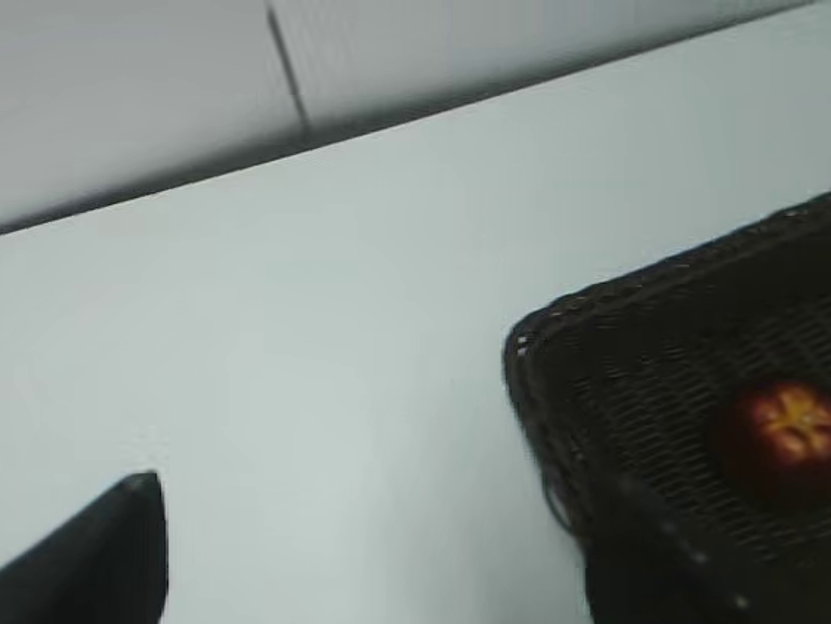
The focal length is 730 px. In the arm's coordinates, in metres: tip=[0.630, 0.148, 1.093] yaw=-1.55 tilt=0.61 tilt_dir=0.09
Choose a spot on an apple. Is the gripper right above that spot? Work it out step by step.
Apple: at (779, 438)
Spot straight below the gripper: (390, 513)
Error right in the image ≈ 0.206 m
Error up in the image ≈ 0.041 m
Image right, in the arm's axes = (cos(yaw), sin(yaw)) = (cos(-1.55), sin(-1.55)) = (0.021, -1.000)
Image up, in the arm's axes = (-sin(yaw), cos(yaw)) = (1.000, 0.021)
Move = error right × image right + error up × image up = 0.206 × (0.021, -1.000) + 0.041 × (1.000, 0.021) = (0.045, -0.205) m
New position = tip + move = (0.630, 0.148) + (0.045, -0.205) = (0.675, -0.057) m
Distance to move = √(0.045² + (-0.205)²) = 0.210 m
Lined up (within 0.02 m)? 0.210 ≥ 0.02, so no
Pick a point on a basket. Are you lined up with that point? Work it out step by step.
Basket: at (580, 333)
Spot straight below the gripper: (390, 513)
Error right in the image ≈ 0.116 m
Error up in the image ≈ 0.109 m
Image right, in the arm's axes = (cos(yaw), sin(yaw)) = (cos(-1.55), sin(-1.55)) = (0.021, -1.000)
Image up, in the arm's axes = (-sin(yaw), cos(yaw)) = (1.000, 0.021)
Move = error right × image right + error up × image up = 0.116 × (0.021, -1.000) + 0.109 × (1.000, 0.021) = (0.111, -0.114) m
New position = tip + move = (0.630, 0.148) + (0.111, -0.114) = (0.741, 0.034) m
Distance to move = √(0.111² + (-0.114)²) = 0.159 m
Lined up (within 0.02 m)? 0.159 ≥ 0.02, so no
